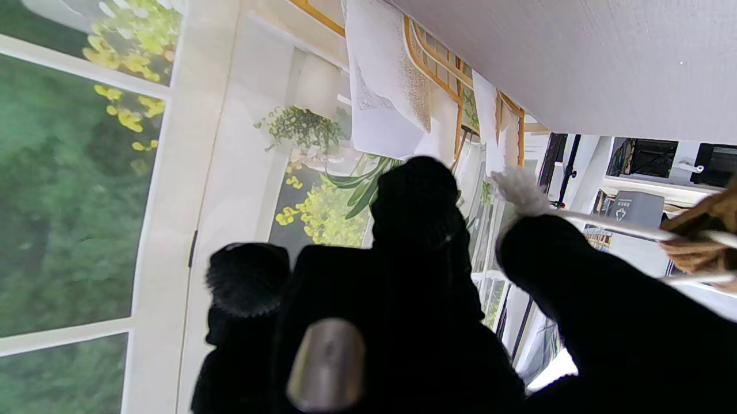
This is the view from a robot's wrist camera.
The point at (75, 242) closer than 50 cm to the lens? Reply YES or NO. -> YES
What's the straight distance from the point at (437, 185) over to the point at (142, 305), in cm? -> 34.3 cm
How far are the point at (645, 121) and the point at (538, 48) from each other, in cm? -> 36.8 cm
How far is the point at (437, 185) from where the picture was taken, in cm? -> 7.5 cm
